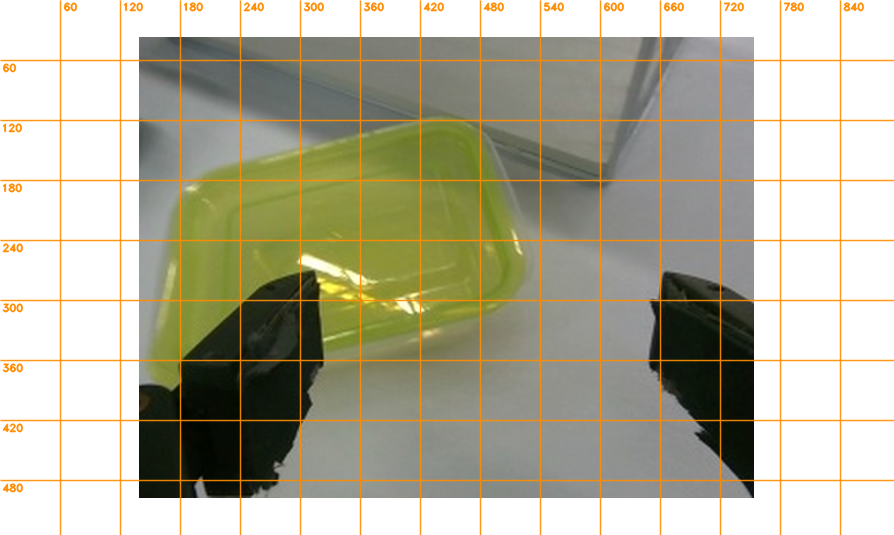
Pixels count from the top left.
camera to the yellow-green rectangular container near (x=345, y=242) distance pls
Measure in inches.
Approx. 7.9 inches
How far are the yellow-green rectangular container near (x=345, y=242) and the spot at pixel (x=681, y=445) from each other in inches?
Approx. 6.6 inches
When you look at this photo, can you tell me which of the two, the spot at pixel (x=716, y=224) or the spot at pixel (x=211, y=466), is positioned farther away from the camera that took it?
The spot at pixel (x=716, y=224)
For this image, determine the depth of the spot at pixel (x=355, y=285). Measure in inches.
Approx. 7.4 inches
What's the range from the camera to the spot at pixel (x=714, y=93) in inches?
Approx. 11.1 inches
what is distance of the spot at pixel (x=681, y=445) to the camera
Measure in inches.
Approx. 7.3 inches
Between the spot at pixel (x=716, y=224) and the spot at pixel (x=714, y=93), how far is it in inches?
Approx. 4.1 inches
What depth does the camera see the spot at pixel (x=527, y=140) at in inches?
Approx. 10.3 inches
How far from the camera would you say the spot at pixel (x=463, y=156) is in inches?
Approx. 8.4 inches
